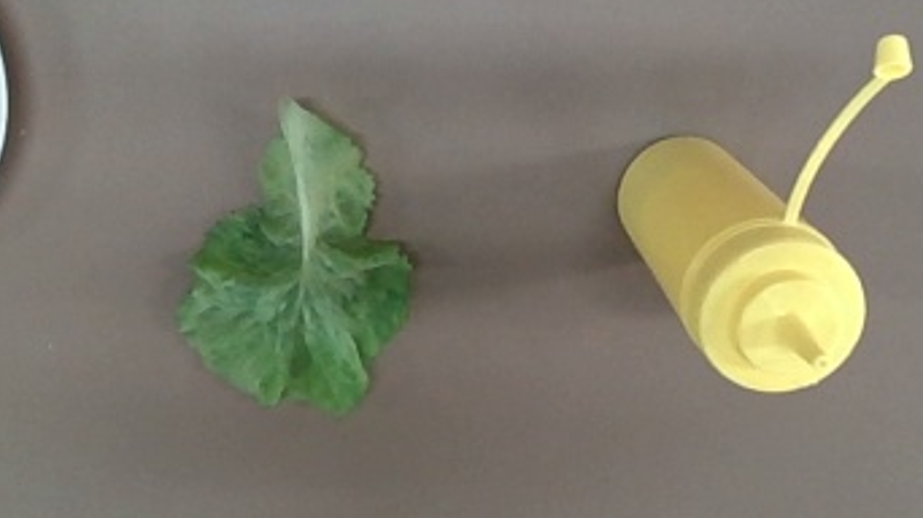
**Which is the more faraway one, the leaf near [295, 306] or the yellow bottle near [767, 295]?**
leaf

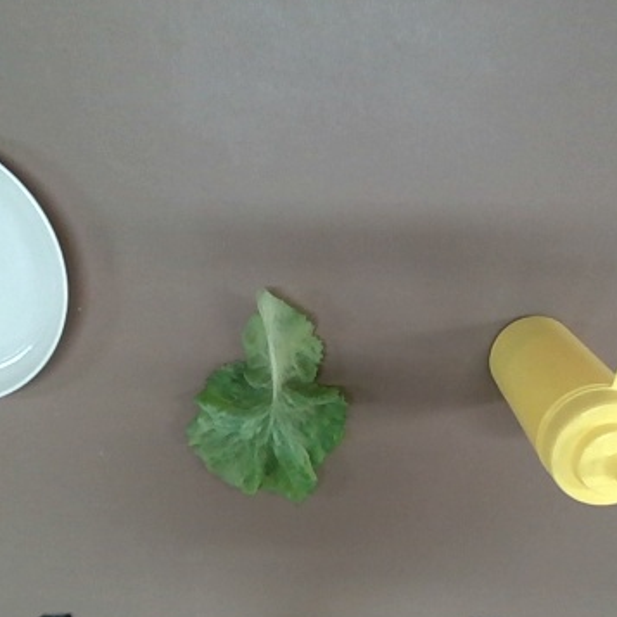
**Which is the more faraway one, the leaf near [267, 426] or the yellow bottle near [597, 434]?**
leaf

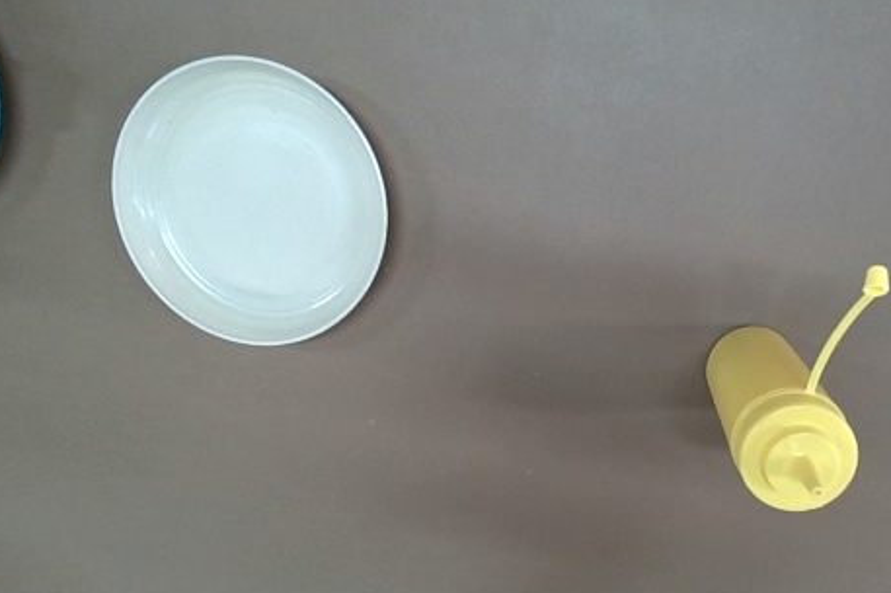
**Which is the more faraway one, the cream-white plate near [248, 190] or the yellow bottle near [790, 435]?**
cream-white plate

